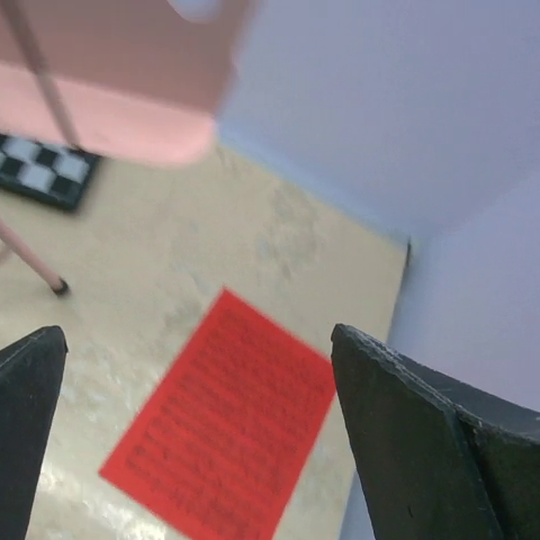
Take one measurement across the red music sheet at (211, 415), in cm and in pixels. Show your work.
Actual span ≈ 20.5 cm
Edges: (162, 382), (298, 475)
Span in pixels = sqrt((298 - 162)^2 + (475 - 382)^2) = 165 px
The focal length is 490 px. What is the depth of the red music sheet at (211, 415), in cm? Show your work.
Depth = focal length * actual span / span in pixels = 490 * 20.5 / 165 = 60.9 cm
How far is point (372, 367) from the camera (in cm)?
11.4
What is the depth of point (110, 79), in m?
0.221
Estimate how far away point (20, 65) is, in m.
0.214
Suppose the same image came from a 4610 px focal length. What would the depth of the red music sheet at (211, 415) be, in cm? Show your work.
Depth = focal length * actual span / span in pixels = 4610 * 20.5 / 165 = 572.8 cm
